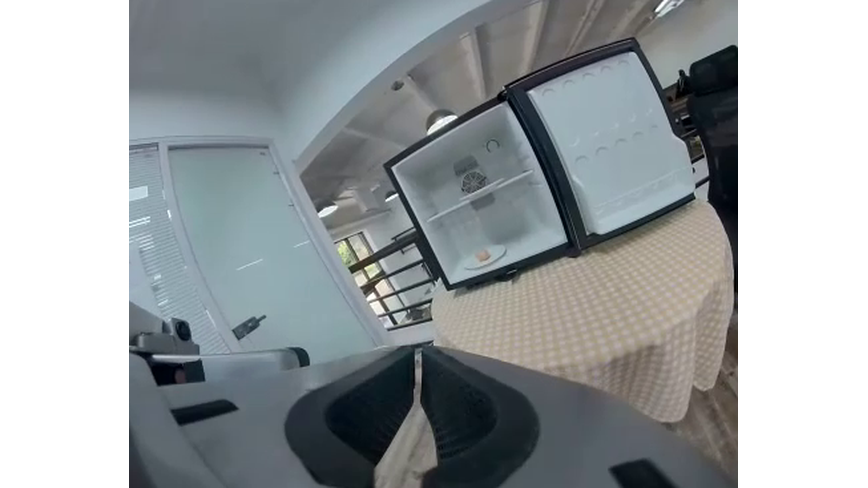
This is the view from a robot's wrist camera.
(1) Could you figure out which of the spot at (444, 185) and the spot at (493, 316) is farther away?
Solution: Probably the spot at (444, 185).
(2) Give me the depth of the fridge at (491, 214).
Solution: It's 30.2 in away.
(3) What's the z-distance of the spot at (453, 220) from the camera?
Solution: It's roughly 31.9 in from the lens.
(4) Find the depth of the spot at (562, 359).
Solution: 10.8 in from the camera.
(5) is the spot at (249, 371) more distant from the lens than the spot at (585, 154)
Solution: no
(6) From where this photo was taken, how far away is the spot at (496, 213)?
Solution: About 29.9 in from the camera.
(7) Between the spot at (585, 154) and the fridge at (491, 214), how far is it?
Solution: Roughly 15.8 in.
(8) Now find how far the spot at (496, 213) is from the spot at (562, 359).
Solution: Close to 22.6 in.
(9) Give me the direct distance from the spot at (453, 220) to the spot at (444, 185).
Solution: Straight line: 5.6 in.
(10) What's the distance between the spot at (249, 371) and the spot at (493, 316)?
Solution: It comes to 19.3 in.
